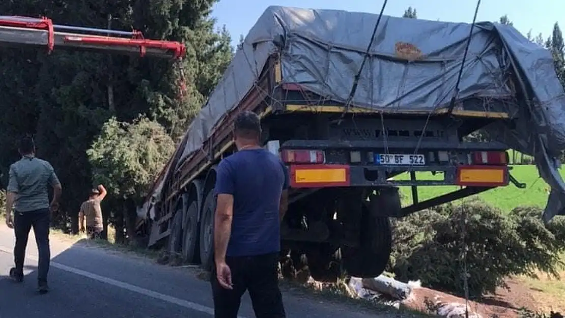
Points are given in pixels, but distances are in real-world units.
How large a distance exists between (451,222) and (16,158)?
14.7 m

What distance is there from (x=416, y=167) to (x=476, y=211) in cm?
949

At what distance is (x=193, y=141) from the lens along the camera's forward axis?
946 cm

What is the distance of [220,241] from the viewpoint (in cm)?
334

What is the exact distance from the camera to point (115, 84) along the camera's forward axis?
63.2 ft

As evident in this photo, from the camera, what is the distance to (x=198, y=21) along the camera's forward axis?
63.5 ft

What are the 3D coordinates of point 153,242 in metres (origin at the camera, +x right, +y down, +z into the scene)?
(-2.58, 1.68, 12.72)

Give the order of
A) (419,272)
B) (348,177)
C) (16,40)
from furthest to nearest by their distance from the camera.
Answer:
(419,272)
(16,40)
(348,177)

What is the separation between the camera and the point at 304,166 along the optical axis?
6.00 m

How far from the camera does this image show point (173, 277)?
7.50 meters

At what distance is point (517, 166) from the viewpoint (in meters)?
7.37

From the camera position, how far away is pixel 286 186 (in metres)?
3.83

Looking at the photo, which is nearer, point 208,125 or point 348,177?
point 348,177

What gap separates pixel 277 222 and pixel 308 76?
9.62 feet

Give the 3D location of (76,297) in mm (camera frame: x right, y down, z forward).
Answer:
(-2034, 1364, 6254)

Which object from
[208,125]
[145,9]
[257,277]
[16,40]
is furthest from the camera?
[145,9]

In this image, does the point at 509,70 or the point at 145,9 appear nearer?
the point at 509,70

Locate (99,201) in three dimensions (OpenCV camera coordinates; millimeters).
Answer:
(-4233, 986, 14641)

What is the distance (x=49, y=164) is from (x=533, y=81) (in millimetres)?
5091

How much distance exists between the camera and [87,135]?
62.5ft

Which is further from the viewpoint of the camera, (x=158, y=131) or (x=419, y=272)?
(x=158, y=131)

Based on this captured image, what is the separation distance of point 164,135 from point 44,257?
1241cm

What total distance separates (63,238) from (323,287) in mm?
5260
